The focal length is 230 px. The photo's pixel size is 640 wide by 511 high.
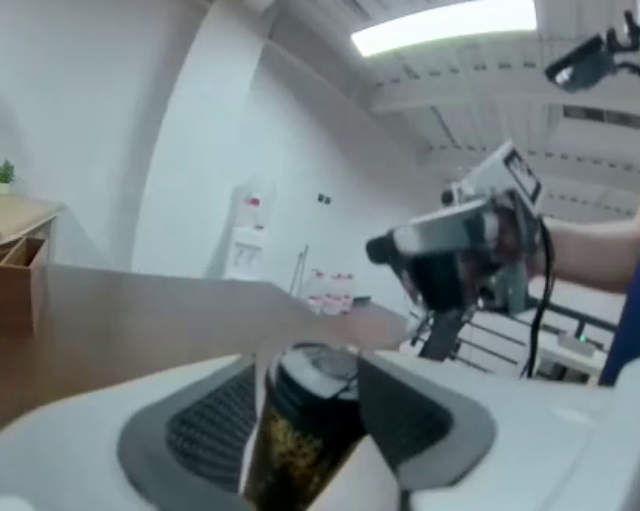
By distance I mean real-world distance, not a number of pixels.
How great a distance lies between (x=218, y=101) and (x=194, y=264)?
1.264m

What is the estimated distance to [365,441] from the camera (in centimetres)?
31.5

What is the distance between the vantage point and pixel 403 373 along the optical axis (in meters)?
0.088

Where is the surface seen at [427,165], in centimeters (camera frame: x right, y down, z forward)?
(186.5, -150.8, 368.1)

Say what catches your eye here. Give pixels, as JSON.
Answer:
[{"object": "travel cup", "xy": [289, 454]}]

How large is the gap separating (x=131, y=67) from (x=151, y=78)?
16.9cm

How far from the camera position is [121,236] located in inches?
53.90

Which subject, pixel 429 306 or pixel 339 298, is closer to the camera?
pixel 429 306

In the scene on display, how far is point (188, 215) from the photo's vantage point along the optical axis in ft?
5.003

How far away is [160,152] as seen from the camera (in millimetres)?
1255

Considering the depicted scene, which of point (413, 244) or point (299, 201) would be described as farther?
point (299, 201)

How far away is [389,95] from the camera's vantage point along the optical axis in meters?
2.301

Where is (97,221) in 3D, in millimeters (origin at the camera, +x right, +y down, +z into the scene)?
(-1571, -224, 1216)

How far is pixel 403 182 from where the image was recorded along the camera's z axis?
3398 mm

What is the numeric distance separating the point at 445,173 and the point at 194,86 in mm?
4328

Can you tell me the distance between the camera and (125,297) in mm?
461

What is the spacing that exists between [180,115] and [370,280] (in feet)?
10.308
